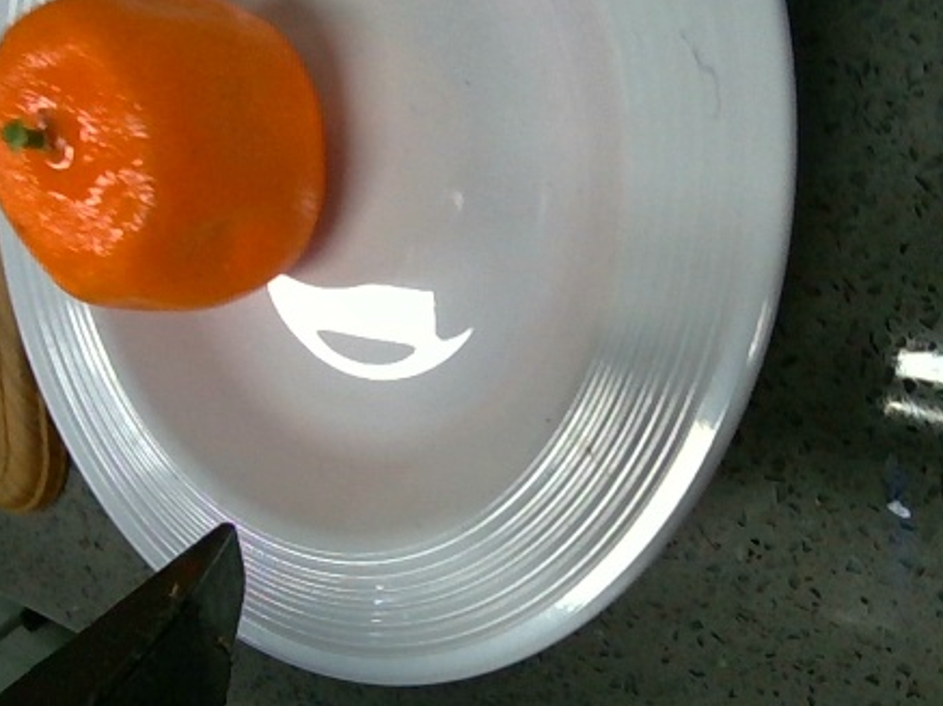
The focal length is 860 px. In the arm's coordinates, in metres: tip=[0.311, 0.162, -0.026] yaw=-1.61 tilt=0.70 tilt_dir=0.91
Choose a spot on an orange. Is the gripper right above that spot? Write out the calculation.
Orange: at (147, 126)
Where the gripper would land: (712, 465)
Error right in the image ≈ -0.103 m
Error up in the image ≈ 0.054 m
Image right, in the arm's axes = (cos(yaw), sin(yaw)) = (cos(-1.61), sin(-1.61)) = (-0.039, -0.999)
Image up, in the arm's axes = (-sin(yaw), cos(yaw)) = (0.999, -0.039)
Move = error right × image right + error up × image up = -0.103 × (-0.039, -0.999) + 0.054 × (0.999, -0.039) = (0.058, 0.101) m
Goal = tip + move = (0.311, 0.162) + (0.058, 0.101) = (0.369, 0.263) m
Distance to move = √(0.058² + 0.101²) = 0.116 m
Lined up (within 0.02 m)? 0.116 ≥ 0.02, so no
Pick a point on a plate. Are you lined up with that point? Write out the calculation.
Plate: at (465, 419)
Where the gripper would land: (712, 465)
Error right in the image ≈ -0.066 m
Error up in the image ≈ -0.007 m (as if seen from straight overhead; perspective puts the point's pixel above the landing spot)
Image right, in the arm's axes = (cos(yaw), sin(yaw)) = (cos(-1.61), sin(-1.61)) = (-0.039, -0.999)
Image up, in the arm's axes = (-sin(yaw), cos(yaw)) = (0.999, -0.039)
Move = error right × image right + error up × image up = -0.066 × (-0.039, -0.999) + (-0.007) × (0.999, -0.039) = (-0.004, 0.066) m
Goal = tip + move = (0.311, 0.162) + (-0.004, 0.066) = (0.307, 0.228) m
Distance to move = √((-0.004)² + 0.066²) = 0.066 m
Lined up (within 0.02 m)? 0.066 ≥ 0.02, so no
